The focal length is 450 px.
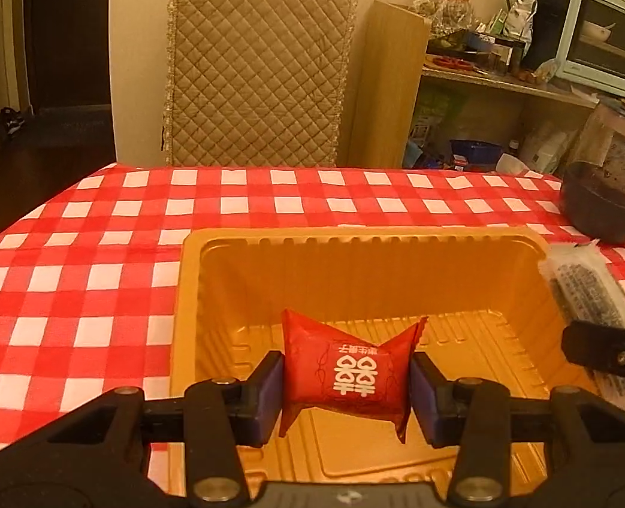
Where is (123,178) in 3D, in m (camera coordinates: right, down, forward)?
(-0.214, -0.085, 0.469)

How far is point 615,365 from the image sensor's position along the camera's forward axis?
14.1 centimetres

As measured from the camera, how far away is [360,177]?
51.6cm

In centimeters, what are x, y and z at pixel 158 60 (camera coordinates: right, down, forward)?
(-44.4, -54.3, 113.1)

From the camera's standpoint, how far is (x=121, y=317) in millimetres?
307

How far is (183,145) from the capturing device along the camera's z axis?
1036 mm

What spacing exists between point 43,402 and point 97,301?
9.8 cm

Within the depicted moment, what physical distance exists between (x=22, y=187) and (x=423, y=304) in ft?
7.125

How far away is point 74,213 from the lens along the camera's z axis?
1.335 ft

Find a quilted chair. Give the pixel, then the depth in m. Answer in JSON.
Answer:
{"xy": [259, 72], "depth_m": 0.979}

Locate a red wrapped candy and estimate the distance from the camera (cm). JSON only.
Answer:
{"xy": [346, 374], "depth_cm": 14.0}

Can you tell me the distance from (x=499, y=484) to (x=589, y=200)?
1.635 ft

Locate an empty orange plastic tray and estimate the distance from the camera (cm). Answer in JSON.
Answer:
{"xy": [361, 236], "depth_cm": 30.8}

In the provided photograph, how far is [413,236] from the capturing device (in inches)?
12.37

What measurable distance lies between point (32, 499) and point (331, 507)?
0.153 ft

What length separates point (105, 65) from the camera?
96.90 inches

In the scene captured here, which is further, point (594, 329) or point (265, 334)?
point (265, 334)

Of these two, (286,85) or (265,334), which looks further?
(286,85)

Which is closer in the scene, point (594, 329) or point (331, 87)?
point (594, 329)

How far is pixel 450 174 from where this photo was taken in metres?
0.558
